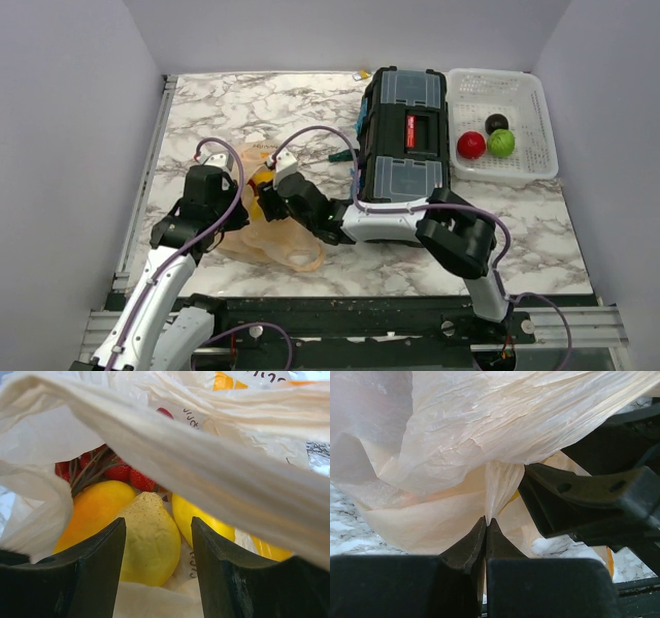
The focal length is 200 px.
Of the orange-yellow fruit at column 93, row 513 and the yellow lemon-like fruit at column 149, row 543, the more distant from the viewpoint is the orange-yellow fruit.
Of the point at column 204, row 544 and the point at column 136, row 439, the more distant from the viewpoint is the point at column 136, row 439.
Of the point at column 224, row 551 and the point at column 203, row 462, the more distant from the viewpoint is the point at column 203, row 462.
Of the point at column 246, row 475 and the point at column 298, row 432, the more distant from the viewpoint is the point at column 298, row 432.
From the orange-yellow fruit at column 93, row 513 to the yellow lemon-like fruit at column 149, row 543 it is 6.5 cm.
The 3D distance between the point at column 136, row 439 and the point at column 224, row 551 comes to 9.4 cm.
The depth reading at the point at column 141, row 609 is 15.8 cm.
